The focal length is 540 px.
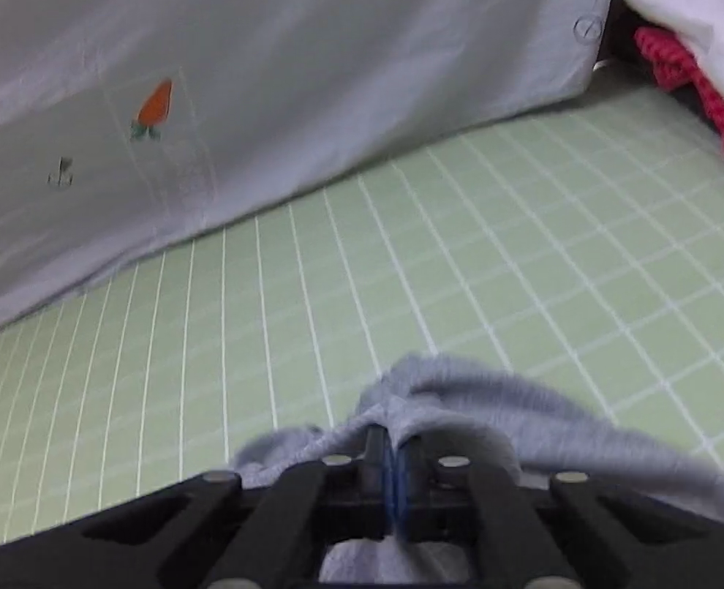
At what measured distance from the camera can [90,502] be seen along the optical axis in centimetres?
35.2

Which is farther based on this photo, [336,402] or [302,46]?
[302,46]

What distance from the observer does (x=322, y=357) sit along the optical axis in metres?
0.381

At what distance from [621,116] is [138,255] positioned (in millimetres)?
539

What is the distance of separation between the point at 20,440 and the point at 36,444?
1.26 inches

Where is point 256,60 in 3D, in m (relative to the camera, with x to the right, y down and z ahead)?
(-0.103, -0.222, 0.480)

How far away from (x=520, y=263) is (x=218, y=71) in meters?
0.332

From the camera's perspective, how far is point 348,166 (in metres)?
0.549

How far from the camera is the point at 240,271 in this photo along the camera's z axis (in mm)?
498

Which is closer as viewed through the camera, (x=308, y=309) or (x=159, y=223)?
(x=308, y=309)

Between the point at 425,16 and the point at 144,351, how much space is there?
1.332 feet

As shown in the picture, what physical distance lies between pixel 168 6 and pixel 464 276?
1.161 ft

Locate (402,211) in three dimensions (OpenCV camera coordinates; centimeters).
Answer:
(3.6, -7.3, 47.9)

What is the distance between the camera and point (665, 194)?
0.379 metres

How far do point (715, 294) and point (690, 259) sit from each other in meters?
0.037

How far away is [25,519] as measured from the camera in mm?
360

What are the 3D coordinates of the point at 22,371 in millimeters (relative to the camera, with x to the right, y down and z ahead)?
(-380, 83, 520)

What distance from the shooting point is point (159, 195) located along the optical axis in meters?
0.567

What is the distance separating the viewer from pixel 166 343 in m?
0.457

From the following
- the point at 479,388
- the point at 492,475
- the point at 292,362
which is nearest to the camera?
the point at 492,475

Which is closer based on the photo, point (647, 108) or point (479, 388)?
point (479, 388)

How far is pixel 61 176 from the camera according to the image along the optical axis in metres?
0.521

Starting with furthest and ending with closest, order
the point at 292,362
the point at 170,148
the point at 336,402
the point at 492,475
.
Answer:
the point at 170,148
the point at 292,362
the point at 336,402
the point at 492,475
